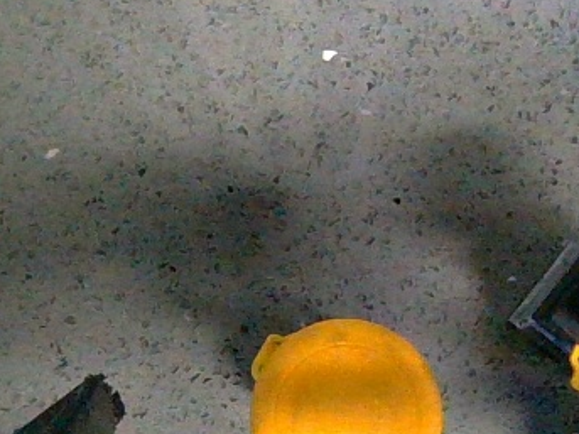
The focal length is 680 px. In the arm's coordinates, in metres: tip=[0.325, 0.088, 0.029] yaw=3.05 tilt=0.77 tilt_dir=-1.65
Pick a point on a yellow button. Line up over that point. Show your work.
Yellow button: at (348, 416)
Going straight down, the gripper lands at: (364, 409)
Gap right in the picture: about -0.003 m
Gap up in the picture: about -0.001 m
Picture right, in the arm's axes = (cos(yaw), sin(yaw)) = (cos(3.05), sin(3.05)) = (-0.996, 0.091)
Picture up, in the arm's axes = (-sin(yaw), cos(yaw)) = (-0.091, -0.996)
Move = gap right * picture right + gap up * picture up = -0.003 * (-0.996, 0.091) + (-0.001) * (-0.091, -0.996) = (0.003, 0.001) m
New position = tip + move = (0.325, 0.088) + (0.003, 0.001) = (0.328, 0.089) m
Length of the move = sqrt(0.003^2 + 0.001^2) = 0.003 m
Lined up before the move (within 0.02 m)? 0.003 < 0.02, so yes
